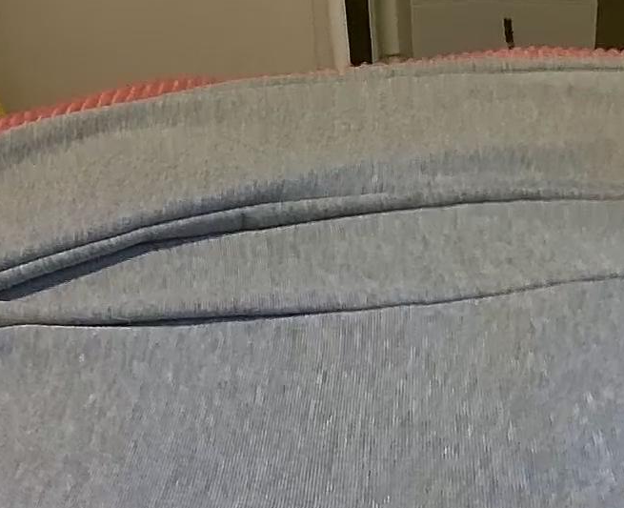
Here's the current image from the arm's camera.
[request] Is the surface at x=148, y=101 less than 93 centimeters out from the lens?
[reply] yes
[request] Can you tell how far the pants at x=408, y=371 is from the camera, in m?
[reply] 0.287 meters
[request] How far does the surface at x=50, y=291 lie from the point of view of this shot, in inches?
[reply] 15.7 inches
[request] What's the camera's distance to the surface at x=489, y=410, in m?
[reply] 0.259 meters
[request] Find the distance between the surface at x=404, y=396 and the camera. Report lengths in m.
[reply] 0.274 meters
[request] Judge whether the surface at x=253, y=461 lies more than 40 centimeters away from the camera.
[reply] no
